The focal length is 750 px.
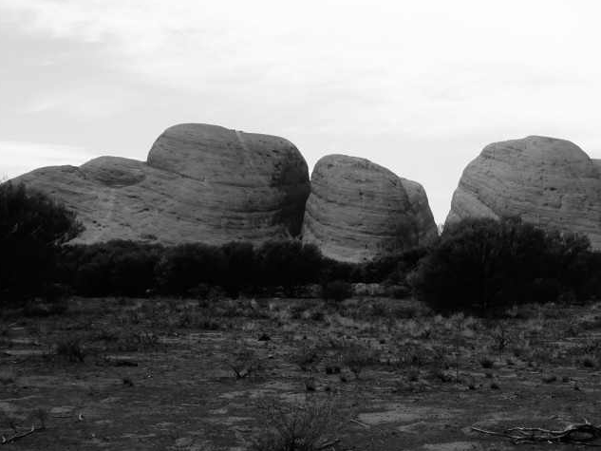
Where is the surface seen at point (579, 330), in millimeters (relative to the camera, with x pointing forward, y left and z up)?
(18425, -6994, -2643)

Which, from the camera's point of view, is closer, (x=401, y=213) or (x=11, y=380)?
(x=11, y=380)

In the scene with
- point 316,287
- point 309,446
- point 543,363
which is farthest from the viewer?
point 316,287

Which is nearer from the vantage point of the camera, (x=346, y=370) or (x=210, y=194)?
(x=346, y=370)

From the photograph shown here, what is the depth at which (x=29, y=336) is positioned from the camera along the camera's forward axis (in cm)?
1662

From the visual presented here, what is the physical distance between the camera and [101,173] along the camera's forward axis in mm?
63076

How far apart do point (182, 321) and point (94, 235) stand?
129 feet

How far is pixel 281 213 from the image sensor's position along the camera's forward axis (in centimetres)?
6547

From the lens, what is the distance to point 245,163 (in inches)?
2588

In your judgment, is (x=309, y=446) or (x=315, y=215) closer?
(x=309, y=446)

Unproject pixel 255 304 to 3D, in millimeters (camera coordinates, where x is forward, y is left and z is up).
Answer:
(26977, 1570, -2805)

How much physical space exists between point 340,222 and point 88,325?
44.8 metres

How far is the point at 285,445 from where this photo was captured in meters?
6.47

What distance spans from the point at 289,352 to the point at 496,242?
1180 centimetres

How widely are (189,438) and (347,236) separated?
54.4m

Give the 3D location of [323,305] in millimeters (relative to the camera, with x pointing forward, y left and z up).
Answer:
(27137, -829, -2873)

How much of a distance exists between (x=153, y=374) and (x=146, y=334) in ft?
15.3

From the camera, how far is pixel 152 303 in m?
27.9

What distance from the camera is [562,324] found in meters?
20.3

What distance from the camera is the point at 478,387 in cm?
1053

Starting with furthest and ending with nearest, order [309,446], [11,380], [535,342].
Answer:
[535,342] > [11,380] > [309,446]

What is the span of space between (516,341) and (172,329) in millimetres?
7883

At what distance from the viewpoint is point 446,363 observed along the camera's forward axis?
40.9 feet
